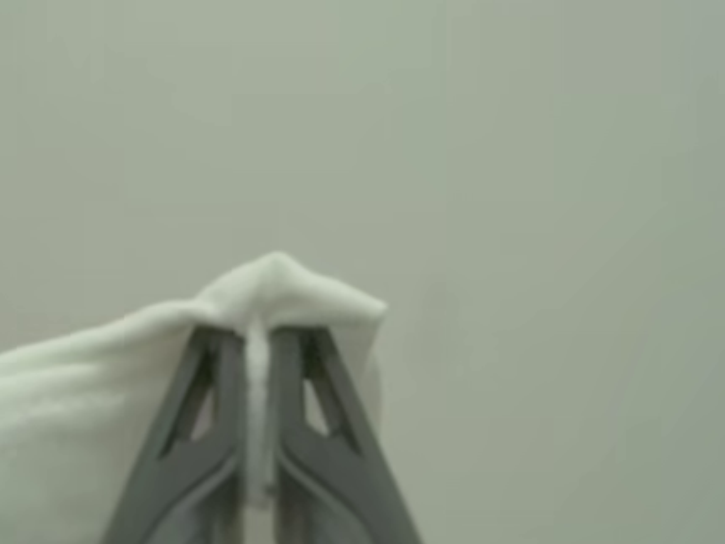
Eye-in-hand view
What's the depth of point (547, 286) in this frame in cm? 51.1 cm
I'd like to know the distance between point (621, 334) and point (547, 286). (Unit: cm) 5.3 cm
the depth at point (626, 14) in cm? 53.1 cm
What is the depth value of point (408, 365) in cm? 49.2 cm
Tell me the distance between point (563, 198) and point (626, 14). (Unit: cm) 12.2 cm
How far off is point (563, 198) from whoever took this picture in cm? 51.5 cm
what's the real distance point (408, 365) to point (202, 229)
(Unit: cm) 14.3 cm
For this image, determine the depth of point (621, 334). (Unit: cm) 51.9 cm
